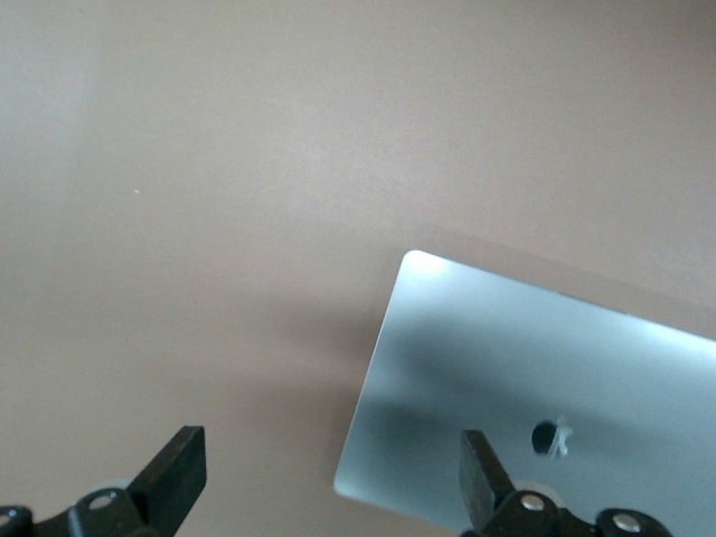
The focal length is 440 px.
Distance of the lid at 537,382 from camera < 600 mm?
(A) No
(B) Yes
(B) Yes
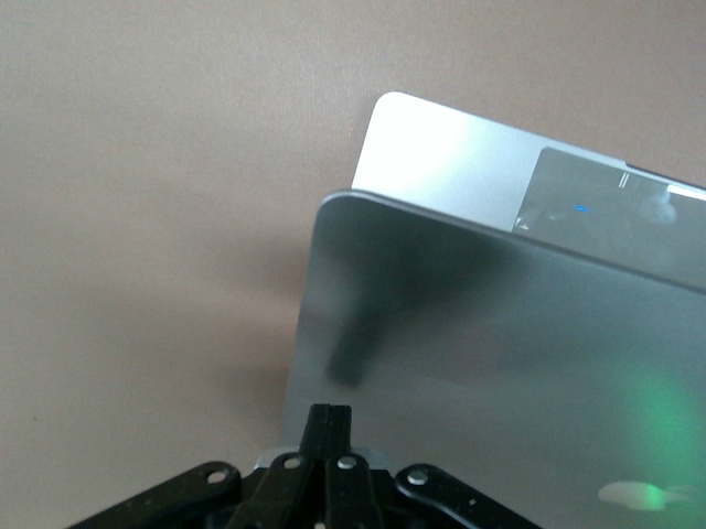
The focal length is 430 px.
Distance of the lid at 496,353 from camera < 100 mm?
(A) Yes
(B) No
(B) No
